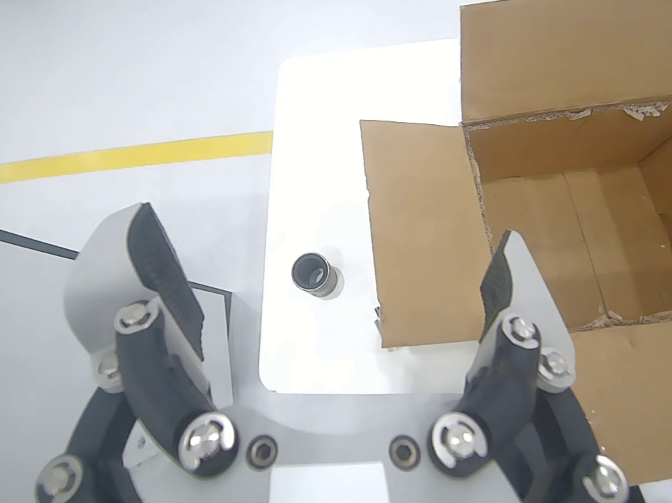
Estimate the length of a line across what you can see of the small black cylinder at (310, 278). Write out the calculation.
Real size ~ 4.8 cm
Endpoints: (301, 289), (327, 262)
Size in pixels = sqrt((327 - 301)**2 + (289 - 262)**2) = 37 px
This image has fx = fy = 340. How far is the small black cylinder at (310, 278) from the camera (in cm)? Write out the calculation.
Distance = focal length * real size / size in pixels = 340 * 4.8 / 37 = 44.1 cm
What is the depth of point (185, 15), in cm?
162.2
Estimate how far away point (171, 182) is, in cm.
130.6
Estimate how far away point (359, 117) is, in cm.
59.5
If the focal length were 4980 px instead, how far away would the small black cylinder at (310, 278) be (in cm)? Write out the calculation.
Distance = focal length * real size / size in pixels = 4980 * 4.8 / 37 = 646.1 cm
